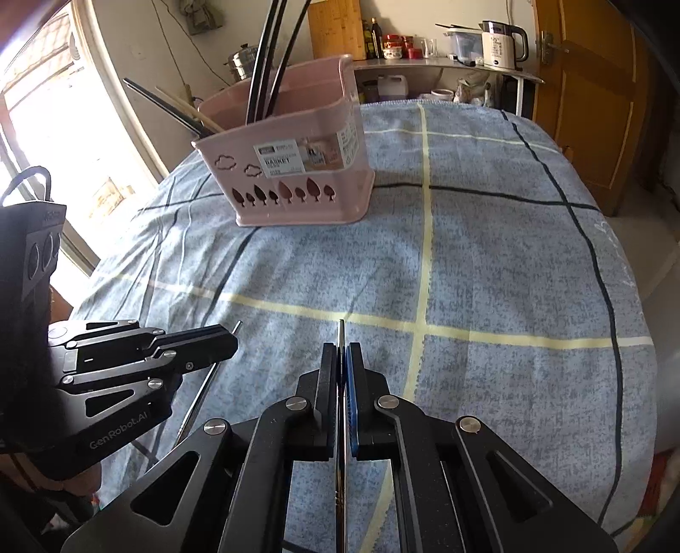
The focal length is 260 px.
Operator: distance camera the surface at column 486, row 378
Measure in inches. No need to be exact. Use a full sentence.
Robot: The range from the camera to the surface at column 486, row 378 is 5 in.
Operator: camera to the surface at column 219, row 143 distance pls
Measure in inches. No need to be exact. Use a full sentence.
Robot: The surface at column 219, row 143 sits 7 in from the camera.
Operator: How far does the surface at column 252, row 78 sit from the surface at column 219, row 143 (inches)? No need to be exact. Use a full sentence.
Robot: A string stretched from the surface at column 219, row 143 to the surface at column 252, row 78 would measure 3 in.
